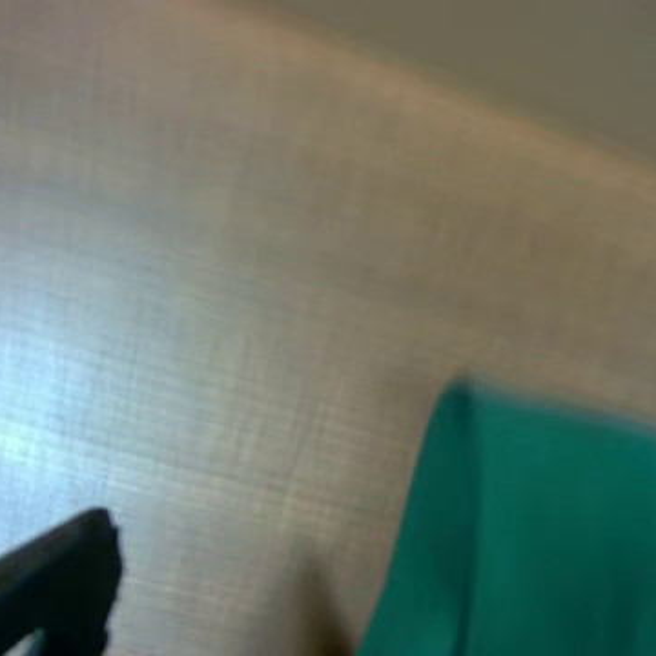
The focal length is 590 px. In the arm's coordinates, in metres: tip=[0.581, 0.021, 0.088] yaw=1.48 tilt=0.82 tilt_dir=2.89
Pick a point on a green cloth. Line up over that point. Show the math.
Green cloth: at (554, 489)
Where the gripper would land: (341, 540)
Error right in the image ≈ 0.073 m
Error up in the image ≈ 0.018 m
Image right, in the arm's axes = (cos(yaw), sin(yaw)) = (cos(1.48), sin(1.48)) = (0.091, 0.996)
Image up, in the arm's axes = (-sin(yaw), cos(yaw)) = (-0.996, 0.091)
Move = error right × image right + error up × image up = 0.073 × (0.091, 0.996) + 0.018 × (-0.996, 0.091) = (-0.011, 0.074) m
New position = tip + move = (0.581, 0.021) + (-0.011, 0.074) = (0.570, 0.095) m
Length of the move = √((-0.011)² + 0.074²) = 0.075 m
Lined up already (within 0.02 m)? 0.075 ≥ 0.02, so no
